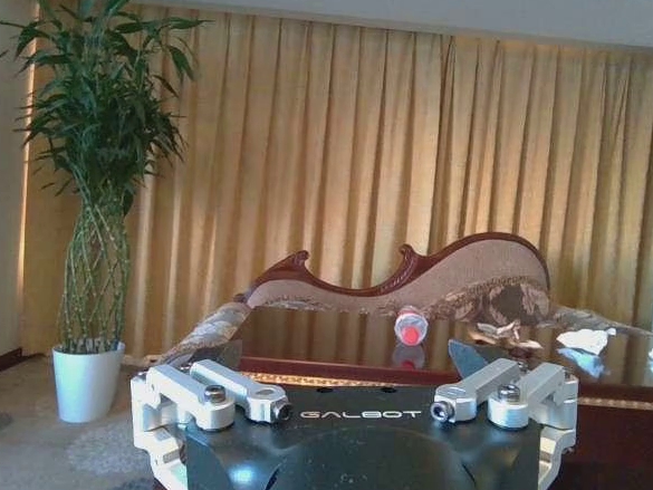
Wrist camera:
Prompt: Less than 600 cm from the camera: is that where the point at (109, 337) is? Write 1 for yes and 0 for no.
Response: 1

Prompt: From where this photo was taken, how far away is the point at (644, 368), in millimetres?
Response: 880 mm

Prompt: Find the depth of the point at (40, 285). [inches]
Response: 111.4 in

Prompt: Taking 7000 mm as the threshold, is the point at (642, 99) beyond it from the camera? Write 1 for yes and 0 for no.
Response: 0

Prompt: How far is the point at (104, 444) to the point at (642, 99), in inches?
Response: 149.9 in

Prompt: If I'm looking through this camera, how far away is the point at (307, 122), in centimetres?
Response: 287.4 cm

